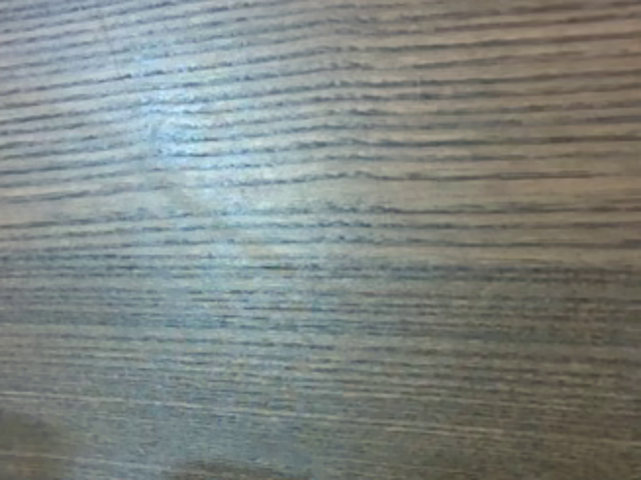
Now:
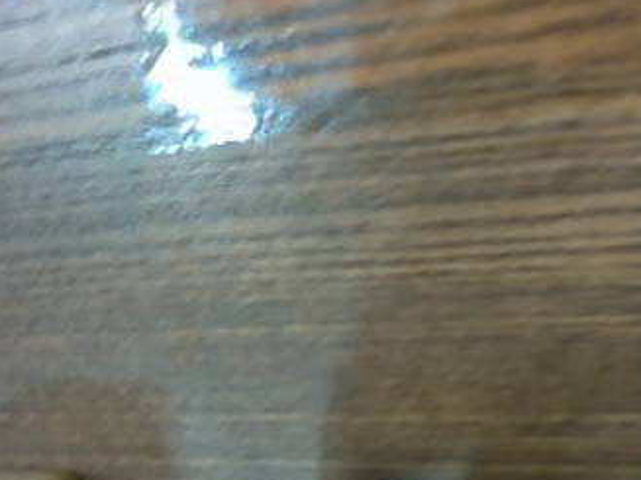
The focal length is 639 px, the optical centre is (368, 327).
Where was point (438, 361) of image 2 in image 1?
out of view
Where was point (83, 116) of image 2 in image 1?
[601, 252]
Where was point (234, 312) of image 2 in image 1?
out of view
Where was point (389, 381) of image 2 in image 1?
out of view
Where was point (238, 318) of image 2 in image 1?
out of view
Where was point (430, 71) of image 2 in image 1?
out of view
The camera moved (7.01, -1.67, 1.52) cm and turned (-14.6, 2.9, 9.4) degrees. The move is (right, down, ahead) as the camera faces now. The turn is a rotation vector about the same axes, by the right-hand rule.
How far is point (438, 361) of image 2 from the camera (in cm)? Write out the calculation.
Match in image 1: out of view, so can't triangulate
Depth by eye ≈ 9.2 cm
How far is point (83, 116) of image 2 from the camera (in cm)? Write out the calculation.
Match in image 1: (601, 252)
Lens distortion: small
Without the rotation = (601, 252) rotated by (14.6, -2.9, -9.4) degrees = (551, 44)
Parallax in x = 551 − 83 = 468 px
Pixels from centre = 551 − 368 = 183 px
Depth = (focal length × move right − pixels from centre × move ahead) ÷ parallax = (639 × 7.01 − 183 × 1.52) ÷ 468 = (4479.39 − 278.16) ÷ 468 = 4201.23 ÷ 468 = 9.0 cm
